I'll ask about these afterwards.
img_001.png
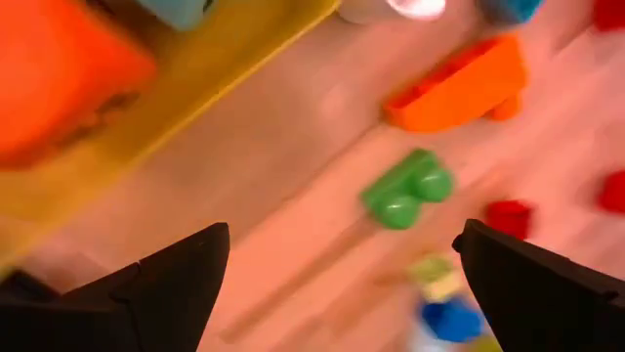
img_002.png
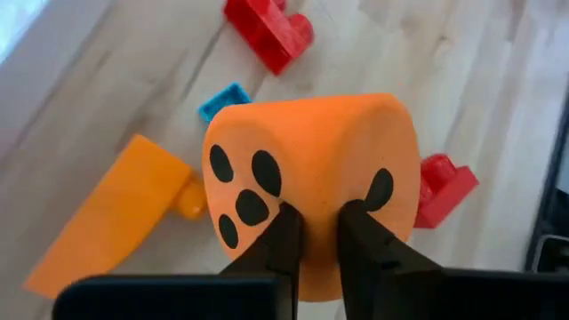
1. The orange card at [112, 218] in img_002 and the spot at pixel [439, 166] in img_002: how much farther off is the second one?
The spot at pixel [439, 166] in img_002 is 82 millimetres farther back.
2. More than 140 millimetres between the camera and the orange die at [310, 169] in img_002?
no
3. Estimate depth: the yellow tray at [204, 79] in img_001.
Depth: 202 millimetres.
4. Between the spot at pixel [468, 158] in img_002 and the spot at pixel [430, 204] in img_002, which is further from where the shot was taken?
It's the spot at pixel [468, 158] in img_002.
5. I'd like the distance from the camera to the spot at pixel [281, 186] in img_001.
It's roughly 238 millimetres from the lens.
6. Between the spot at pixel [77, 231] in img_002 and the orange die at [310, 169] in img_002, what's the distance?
Around 138 millimetres, point to point.
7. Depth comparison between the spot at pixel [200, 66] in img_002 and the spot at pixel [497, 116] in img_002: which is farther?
The farther one is the spot at pixel [497, 116] in img_002.
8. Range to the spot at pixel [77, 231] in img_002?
Roughly 151 millimetres.
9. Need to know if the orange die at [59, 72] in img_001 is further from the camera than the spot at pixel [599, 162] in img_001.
no
